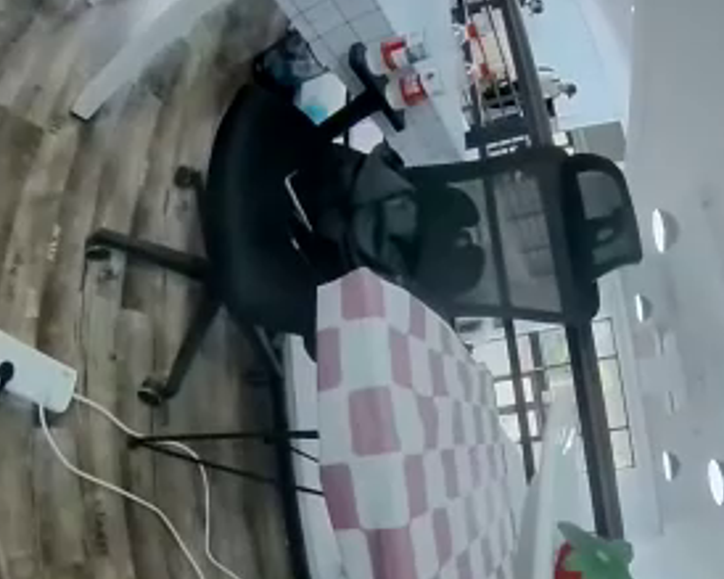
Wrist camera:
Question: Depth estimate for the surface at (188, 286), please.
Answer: 1315 mm

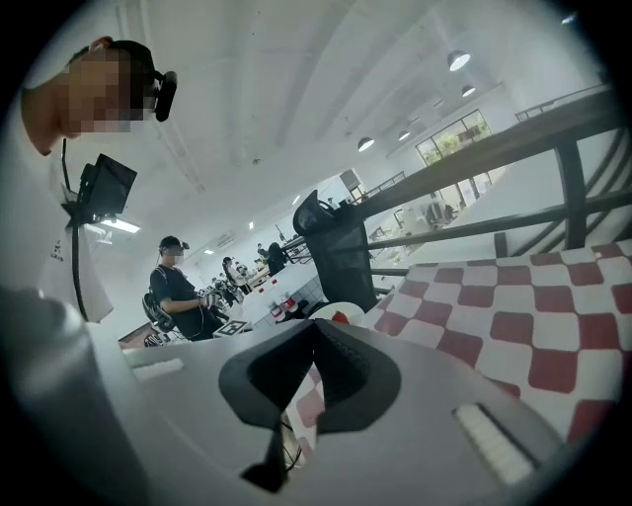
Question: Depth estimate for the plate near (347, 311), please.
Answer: 318 mm

